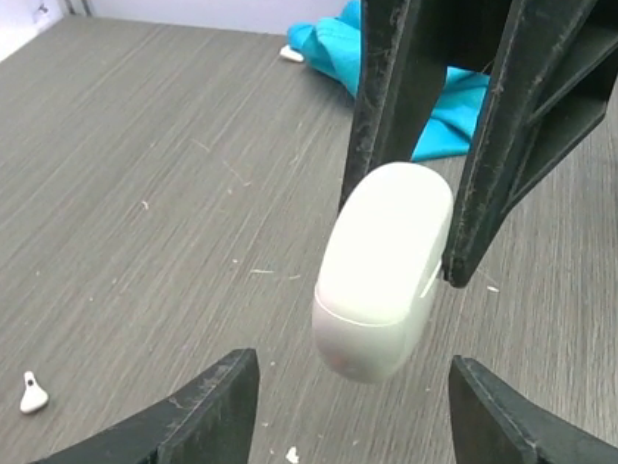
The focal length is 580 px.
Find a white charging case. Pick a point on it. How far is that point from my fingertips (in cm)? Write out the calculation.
Where the fingertips would meet: pixel (350, 363), depth ~ 14.9 cm
White charging case: pixel (380, 270), depth ~ 10.7 cm
Forward = object depth - fingertip depth = 10.7 - 14.9 = -4.2 cm
Right of the fingertips ~ 0.6 cm
Down from the fingertips ~ -2.2 cm
Total distance = sqrt(forward**2 + right**2 + down**2) = sqrt((-4.2)**2 + 0.6**2 + (-2.2)**2) = 4.8 cm
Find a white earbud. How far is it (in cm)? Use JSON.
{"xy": [33, 402], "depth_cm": 35.5}
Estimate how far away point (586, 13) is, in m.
0.12
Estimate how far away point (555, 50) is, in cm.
11.7
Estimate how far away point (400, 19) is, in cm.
12.6
